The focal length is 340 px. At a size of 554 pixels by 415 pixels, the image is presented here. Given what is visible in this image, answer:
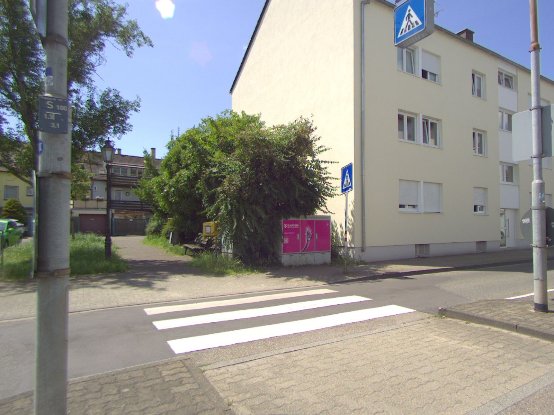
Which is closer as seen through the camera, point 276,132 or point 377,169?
point 276,132

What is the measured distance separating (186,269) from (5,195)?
35731mm

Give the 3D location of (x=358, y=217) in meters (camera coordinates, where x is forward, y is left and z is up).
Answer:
(12.44, -2.97, -0.34)

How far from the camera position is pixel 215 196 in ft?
36.9

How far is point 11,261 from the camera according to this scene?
10.1 m

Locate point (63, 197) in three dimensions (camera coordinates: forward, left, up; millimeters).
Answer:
(2053, 1273, 59)

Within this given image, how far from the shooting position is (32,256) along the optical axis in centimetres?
1163

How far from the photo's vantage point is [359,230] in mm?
12494

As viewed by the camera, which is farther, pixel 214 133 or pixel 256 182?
pixel 214 133

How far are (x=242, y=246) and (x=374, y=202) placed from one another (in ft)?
18.0

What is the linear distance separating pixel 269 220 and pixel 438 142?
915cm

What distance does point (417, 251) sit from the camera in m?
14.5

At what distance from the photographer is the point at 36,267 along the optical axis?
9.24m

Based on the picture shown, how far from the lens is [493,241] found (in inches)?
682

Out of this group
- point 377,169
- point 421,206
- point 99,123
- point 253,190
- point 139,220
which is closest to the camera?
point 253,190

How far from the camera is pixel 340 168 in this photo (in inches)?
427

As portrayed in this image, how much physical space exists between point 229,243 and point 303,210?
2.71m

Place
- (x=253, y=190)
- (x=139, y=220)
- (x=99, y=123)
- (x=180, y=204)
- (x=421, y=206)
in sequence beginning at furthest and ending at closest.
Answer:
(x=139, y=220), (x=180, y=204), (x=421, y=206), (x=99, y=123), (x=253, y=190)

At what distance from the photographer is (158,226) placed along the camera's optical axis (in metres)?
22.5

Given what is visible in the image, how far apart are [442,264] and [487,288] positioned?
393cm

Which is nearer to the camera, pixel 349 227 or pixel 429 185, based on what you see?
pixel 349 227

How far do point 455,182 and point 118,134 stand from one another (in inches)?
574

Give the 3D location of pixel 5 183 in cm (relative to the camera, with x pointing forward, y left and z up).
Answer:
(3542, 2790, 241)
